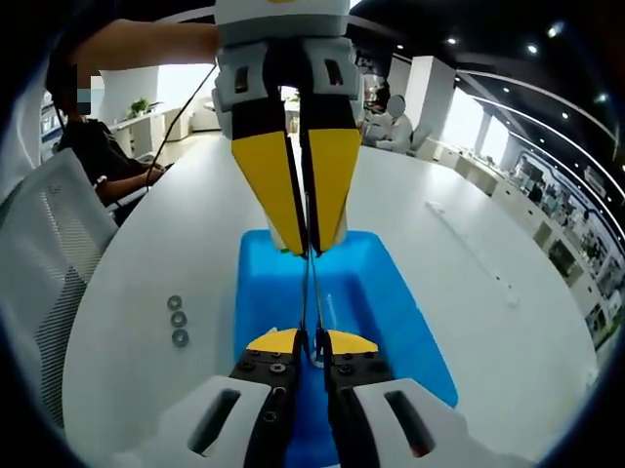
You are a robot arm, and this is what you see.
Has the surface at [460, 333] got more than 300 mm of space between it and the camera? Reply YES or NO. NO
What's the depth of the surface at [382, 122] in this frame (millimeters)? 1924 mm
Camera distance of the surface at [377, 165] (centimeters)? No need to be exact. 58 cm
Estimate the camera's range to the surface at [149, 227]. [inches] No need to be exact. 9 in
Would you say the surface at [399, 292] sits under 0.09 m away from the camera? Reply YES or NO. NO
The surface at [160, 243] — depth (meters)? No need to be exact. 0.20 m
